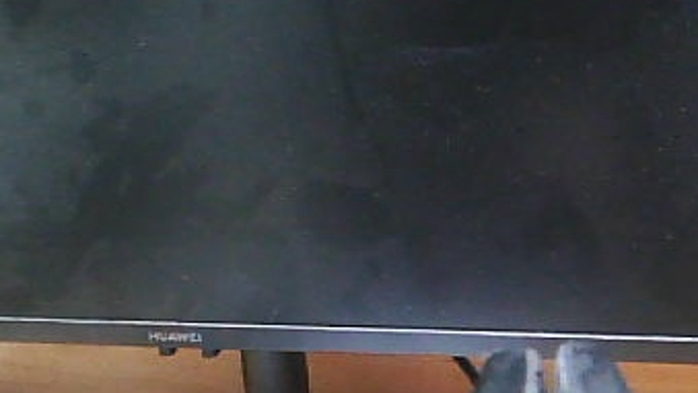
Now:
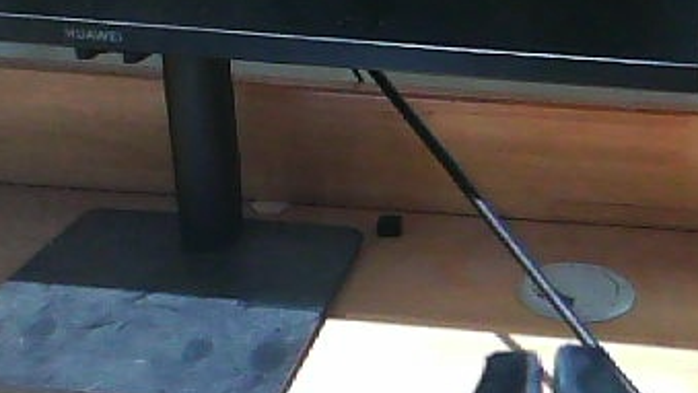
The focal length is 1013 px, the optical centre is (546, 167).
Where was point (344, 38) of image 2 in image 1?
[408, 328]
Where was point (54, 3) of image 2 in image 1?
[139, 307]
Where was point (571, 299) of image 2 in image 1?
out of view
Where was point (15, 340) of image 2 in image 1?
out of view
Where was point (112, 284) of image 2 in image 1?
out of view
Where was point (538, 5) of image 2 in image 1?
[592, 291]
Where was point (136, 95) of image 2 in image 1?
hidden
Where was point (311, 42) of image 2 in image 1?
[378, 332]
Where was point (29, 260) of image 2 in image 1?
out of view
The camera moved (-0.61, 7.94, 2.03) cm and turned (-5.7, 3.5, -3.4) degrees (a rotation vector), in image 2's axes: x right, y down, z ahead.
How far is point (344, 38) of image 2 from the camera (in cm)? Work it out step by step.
In image 1: (408, 328)
Lens distortion: small
Corrected for the turn = (408, 328) rotated by (5.7, -3.5, 3.4) degrees = (340, 217)
Shift in y = 217 - 38 = 179 px
Pixels from centre = 217 - 167 = 50 px
Depth = (focal length * move down - pixels from centre * move ahead) / shift = (1013 * 7.94 - 50 * 2.03) / 179 = (8043.22 - 101.5) / 179 = 7941.72 / 179 = 44.4 cm
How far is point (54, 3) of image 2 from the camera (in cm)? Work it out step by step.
In image 1: (139, 307)
Lens distortion: small
Corrected for the turn = (139, 307) rotated by (5.7, -3.5, 3.4) degrees = (64, 181)
Shift in y = 181 - 3 = 178 px
Pixels from centre = 181 - 167 = 14 px
Depth = (focal length * move down - pixels from centre * move ahead) / shift = (1013 * 7.94 - 14 * 2.03) / 178 = (8043.22 - 28.42) / 178 = 8014.8 / 178 = 45.0 cm
